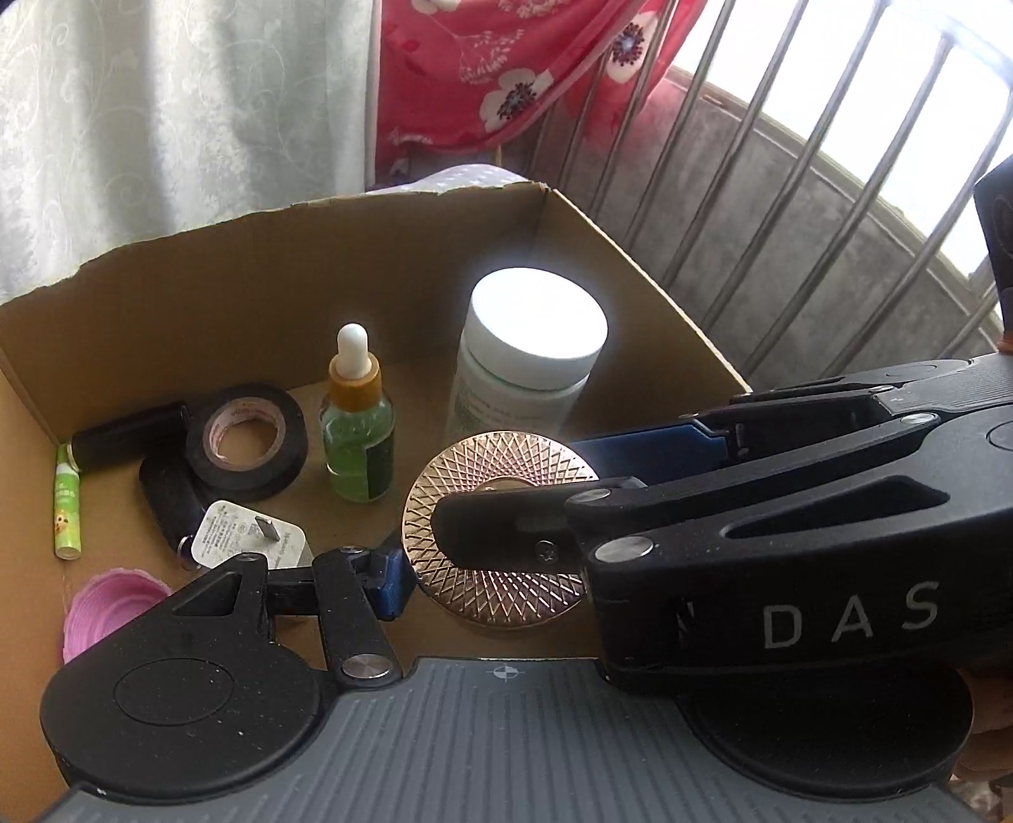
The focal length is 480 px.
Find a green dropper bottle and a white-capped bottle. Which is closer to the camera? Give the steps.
Green dropper bottle: pixel (359, 437), depth: about 20.8 cm
White-capped bottle: pixel (531, 354), depth: about 18.8 cm
Compare the depths: 18.8 < 20.8
Answer: white-capped bottle
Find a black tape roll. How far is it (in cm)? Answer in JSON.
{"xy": [244, 443], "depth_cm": 24.3}
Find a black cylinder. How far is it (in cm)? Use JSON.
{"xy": [126, 437], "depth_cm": 21.0}
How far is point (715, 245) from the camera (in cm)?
98.8
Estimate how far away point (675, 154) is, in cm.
97.0
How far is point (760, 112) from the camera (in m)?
0.733
